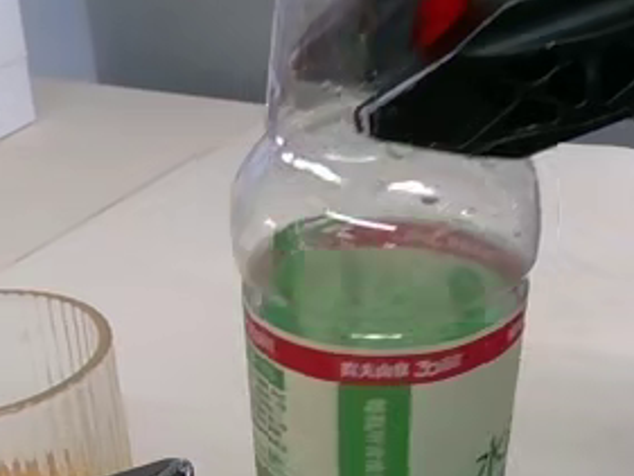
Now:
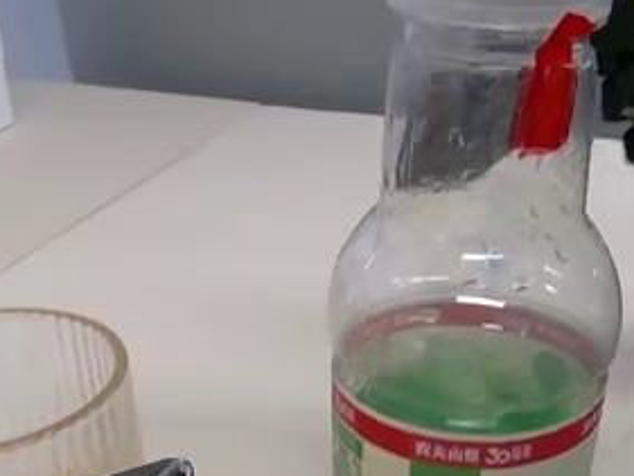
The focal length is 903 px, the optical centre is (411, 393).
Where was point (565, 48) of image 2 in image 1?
moved
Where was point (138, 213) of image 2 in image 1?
[150, 209]
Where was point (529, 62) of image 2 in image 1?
moved
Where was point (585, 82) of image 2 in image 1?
moved
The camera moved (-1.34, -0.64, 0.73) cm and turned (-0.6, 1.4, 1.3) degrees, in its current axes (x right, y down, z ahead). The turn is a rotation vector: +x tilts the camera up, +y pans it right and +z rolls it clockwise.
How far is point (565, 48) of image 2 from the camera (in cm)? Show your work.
Match in image 1: it moved, so can't triangulate
Depth by eye: about 16.0 cm
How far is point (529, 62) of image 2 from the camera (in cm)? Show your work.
Match in image 1: it moved, so can't triangulate
Depth by eye: about 15.9 cm
